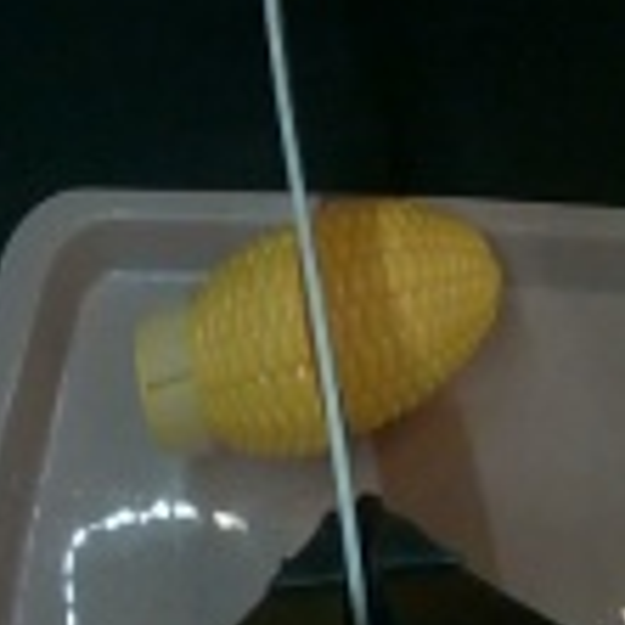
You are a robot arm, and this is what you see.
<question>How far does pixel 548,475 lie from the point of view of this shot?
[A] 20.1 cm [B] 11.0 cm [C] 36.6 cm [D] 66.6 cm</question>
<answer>A</answer>
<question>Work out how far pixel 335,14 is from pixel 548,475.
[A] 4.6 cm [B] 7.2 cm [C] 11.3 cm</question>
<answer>C</answer>
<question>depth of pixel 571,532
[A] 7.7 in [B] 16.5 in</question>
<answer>A</answer>
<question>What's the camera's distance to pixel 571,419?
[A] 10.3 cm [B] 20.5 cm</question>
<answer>B</answer>
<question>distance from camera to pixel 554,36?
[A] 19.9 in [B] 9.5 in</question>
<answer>B</answer>
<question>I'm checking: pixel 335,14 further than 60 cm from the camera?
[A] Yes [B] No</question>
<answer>B</answer>
